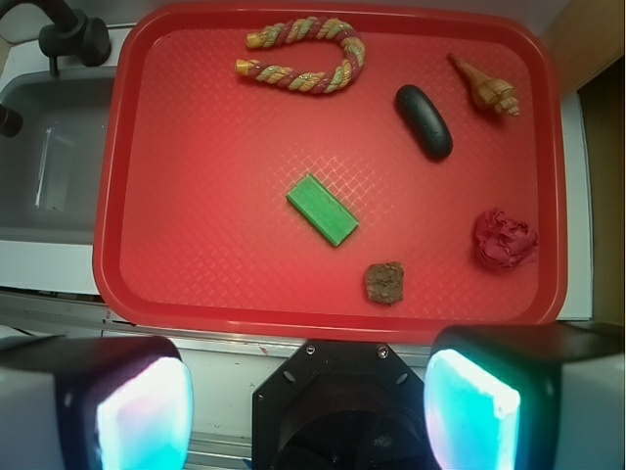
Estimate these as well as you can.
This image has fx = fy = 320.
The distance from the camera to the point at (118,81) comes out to 0.29 m.
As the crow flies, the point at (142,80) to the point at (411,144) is 0.26 m.
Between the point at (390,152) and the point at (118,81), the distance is 0.26 m.
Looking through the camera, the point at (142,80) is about 0.30 m away.
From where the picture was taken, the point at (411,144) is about 0.29 m away.
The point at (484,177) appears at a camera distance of 0.29 m.
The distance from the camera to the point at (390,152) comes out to 0.29 m.
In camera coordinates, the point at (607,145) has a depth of 0.27 m.
